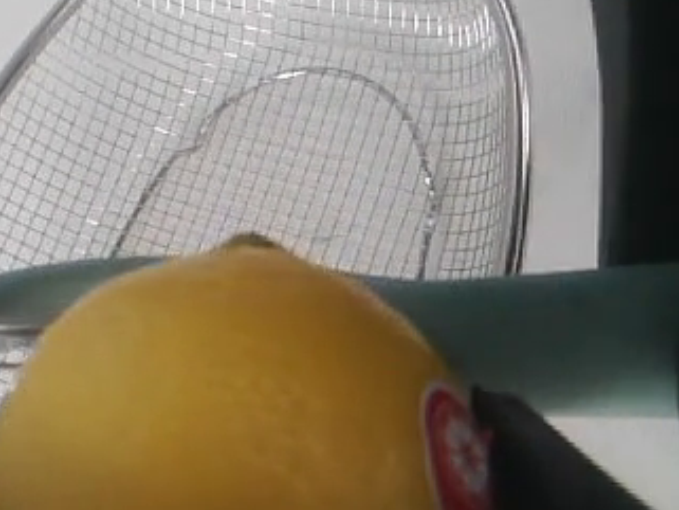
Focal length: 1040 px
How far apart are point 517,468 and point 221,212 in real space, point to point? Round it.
~31cm
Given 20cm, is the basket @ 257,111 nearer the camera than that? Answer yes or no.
No
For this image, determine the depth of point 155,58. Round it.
~41cm
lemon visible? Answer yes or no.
Yes
